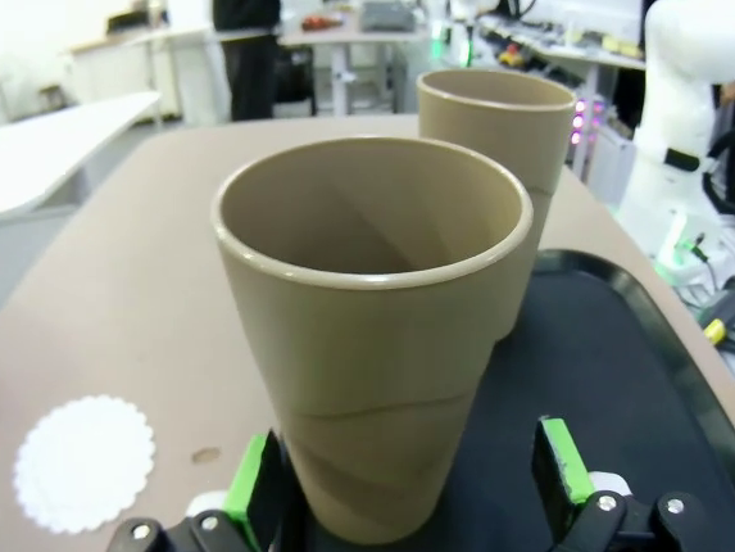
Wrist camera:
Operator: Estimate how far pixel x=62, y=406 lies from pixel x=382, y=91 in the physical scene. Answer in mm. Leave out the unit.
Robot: 3749
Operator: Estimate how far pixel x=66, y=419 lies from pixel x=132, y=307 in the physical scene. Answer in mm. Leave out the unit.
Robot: 113
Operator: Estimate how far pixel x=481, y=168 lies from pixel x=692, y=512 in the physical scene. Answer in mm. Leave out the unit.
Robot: 113
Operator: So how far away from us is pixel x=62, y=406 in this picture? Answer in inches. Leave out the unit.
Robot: 10.0
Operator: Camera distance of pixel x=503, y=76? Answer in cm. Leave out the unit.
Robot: 25.8
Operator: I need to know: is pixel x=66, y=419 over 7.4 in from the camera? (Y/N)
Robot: Y
